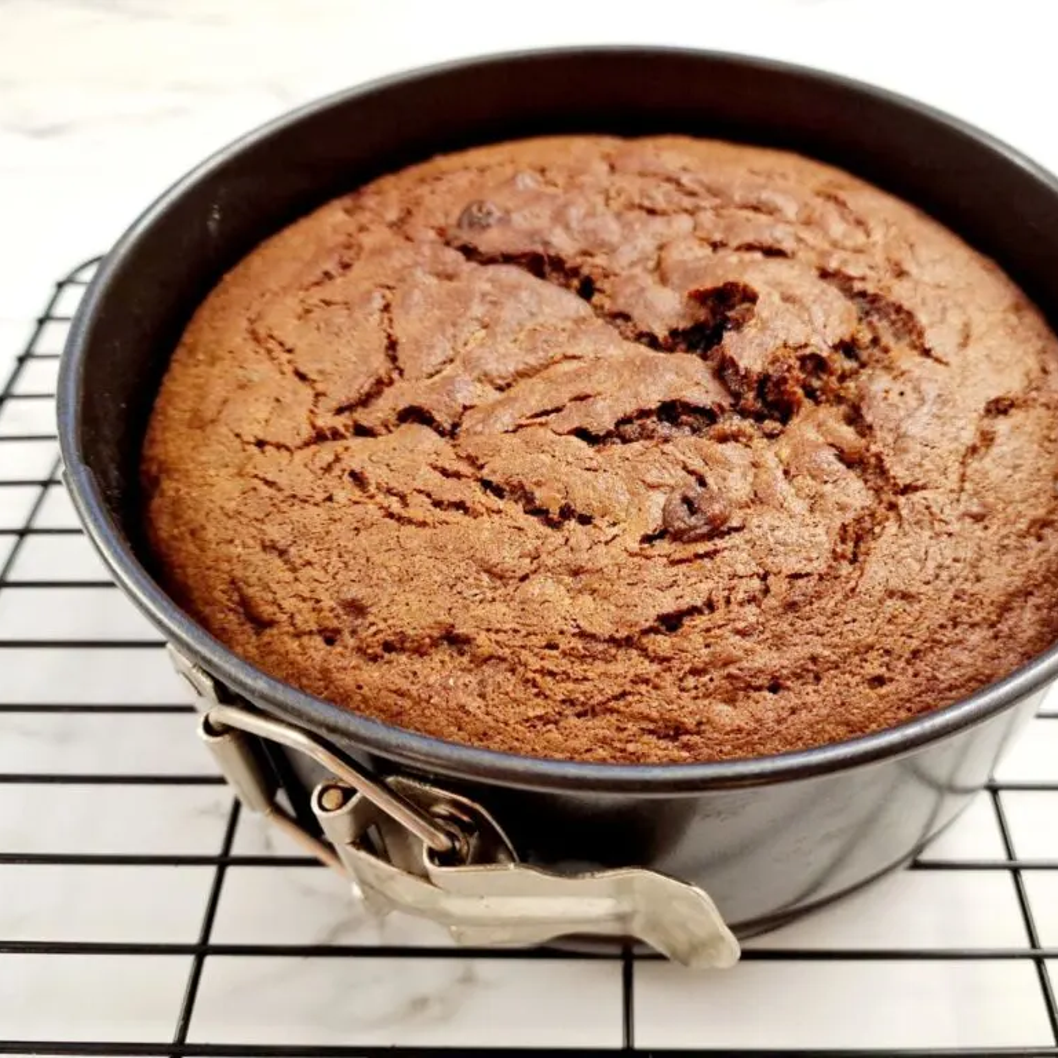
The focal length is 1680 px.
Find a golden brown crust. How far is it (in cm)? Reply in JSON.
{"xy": [623, 455], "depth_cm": 30.2}
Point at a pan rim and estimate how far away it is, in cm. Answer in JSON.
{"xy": [631, 773], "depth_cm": 24.6}
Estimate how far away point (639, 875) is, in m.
0.269
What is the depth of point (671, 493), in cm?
29.6
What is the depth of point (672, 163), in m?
0.370
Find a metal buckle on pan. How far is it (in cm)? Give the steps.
Location: (448, 849)
Opposite edges: (199, 730), (732, 963)
Size in the image = sqrt((732 - 199)^2 + (963 - 730)^2) = 582 px
Actual size: about 9.5 cm
Distance from the camera = focal length * actual size / size in the image = 1680 * 9.5 / 582 = 27.4 cm
